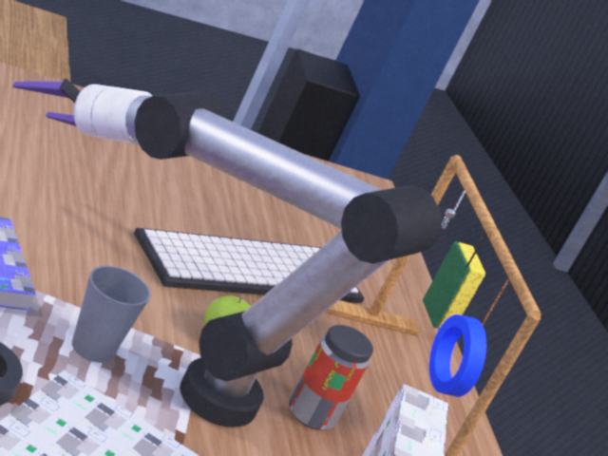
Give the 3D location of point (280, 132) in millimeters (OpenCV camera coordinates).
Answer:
(-57, -233, 3740)

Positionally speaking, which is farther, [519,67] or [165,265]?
[519,67]

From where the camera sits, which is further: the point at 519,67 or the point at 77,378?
the point at 519,67

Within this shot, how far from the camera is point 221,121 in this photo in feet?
6.430

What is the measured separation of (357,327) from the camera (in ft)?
7.710

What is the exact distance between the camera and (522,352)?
4.478 m

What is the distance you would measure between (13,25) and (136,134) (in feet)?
7.778

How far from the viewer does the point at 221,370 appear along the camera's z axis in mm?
1960

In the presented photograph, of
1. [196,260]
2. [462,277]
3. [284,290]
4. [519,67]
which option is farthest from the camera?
[519,67]

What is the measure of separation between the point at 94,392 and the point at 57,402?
0.202ft

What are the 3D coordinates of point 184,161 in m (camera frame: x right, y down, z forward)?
(-0.200, -0.111, 2.571)

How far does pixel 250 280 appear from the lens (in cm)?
229.8

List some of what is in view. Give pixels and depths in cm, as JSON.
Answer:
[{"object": "keyboard", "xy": [223, 262], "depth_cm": 231.0}, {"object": "sponge", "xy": [453, 284], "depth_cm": 215.6}]

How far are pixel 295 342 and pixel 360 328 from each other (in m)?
0.150

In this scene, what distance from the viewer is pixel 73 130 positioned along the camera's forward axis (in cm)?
250.1

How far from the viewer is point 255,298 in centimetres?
229.5

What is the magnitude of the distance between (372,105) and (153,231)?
4.780 ft

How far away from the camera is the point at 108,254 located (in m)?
2.229
